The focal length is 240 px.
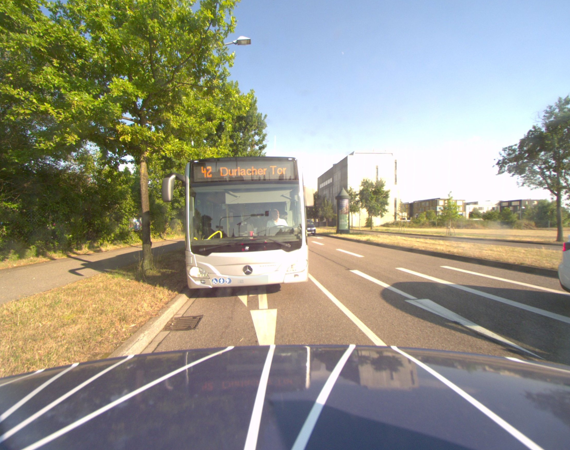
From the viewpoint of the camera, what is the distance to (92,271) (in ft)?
24.3

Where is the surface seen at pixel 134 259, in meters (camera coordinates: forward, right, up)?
(10.00, -6.61, -1.49)

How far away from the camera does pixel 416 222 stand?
259ft

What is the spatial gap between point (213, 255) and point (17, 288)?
5.16 metres

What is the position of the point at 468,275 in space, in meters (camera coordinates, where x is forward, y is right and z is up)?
(7.23, 5.38, -1.49)

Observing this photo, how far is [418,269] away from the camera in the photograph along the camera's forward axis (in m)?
8.14

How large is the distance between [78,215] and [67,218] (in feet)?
1.60

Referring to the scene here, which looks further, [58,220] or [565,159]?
[565,159]

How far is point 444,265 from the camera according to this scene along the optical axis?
8700 millimetres

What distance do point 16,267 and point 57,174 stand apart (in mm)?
3296

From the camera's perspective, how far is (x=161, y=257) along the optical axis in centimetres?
1047

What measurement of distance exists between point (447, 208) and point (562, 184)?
8810 mm

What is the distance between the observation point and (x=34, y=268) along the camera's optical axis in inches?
289

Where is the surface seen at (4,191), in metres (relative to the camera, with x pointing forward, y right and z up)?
(7.19, -9.12, 1.09)

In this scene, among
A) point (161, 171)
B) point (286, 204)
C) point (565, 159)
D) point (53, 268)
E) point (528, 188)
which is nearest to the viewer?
point (286, 204)

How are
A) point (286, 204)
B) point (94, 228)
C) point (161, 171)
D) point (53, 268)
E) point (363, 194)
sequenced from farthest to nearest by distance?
point (363, 194)
point (161, 171)
point (94, 228)
point (53, 268)
point (286, 204)

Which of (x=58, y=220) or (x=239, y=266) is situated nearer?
(x=239, y=266)

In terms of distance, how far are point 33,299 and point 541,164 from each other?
108 ft

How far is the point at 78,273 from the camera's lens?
275 inches

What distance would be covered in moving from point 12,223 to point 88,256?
9.79 feet

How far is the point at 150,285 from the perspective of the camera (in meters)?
5.71

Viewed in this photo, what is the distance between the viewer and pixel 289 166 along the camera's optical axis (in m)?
4.76

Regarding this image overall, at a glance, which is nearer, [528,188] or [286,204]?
[286,204]
